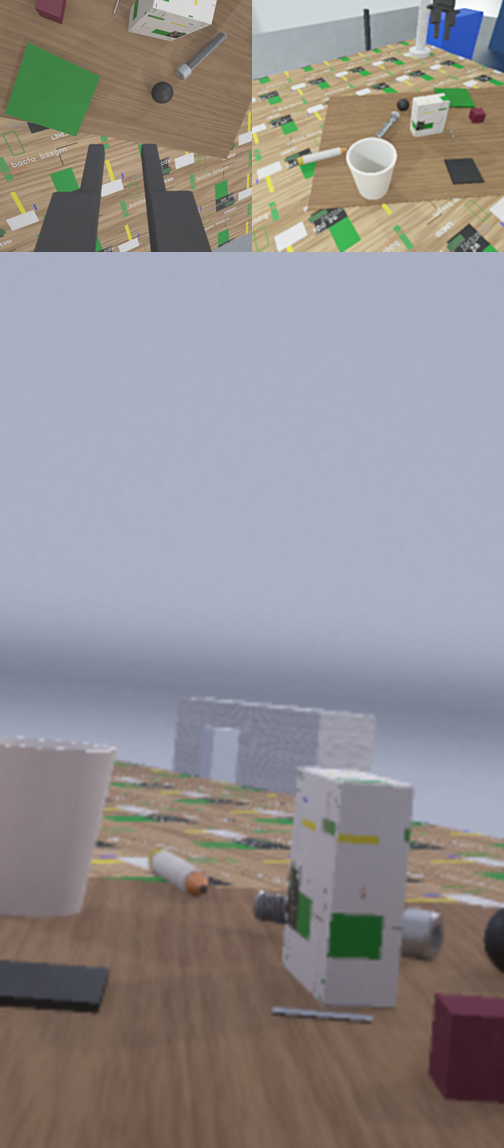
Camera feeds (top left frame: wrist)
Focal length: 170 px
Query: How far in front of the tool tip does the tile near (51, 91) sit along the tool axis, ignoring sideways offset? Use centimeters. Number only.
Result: 14.6
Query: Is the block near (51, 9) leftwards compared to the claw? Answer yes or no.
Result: Yes
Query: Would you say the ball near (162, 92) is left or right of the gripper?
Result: right
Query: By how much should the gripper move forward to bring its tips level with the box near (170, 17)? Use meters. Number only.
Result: 0.149
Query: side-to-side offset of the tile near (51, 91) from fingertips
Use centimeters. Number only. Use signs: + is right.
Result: -10.6
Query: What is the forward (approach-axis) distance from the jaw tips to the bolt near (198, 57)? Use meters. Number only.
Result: 0.212
